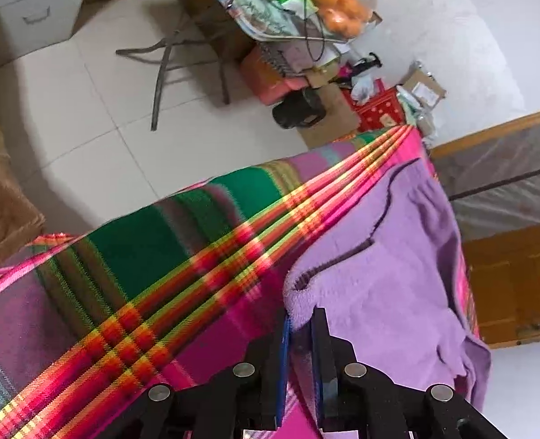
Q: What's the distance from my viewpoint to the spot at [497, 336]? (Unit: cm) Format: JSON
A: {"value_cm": 84.6}
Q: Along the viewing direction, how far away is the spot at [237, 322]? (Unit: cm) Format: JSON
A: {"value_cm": 12.9}
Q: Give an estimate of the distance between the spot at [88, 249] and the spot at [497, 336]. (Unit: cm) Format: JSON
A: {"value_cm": 142.2}
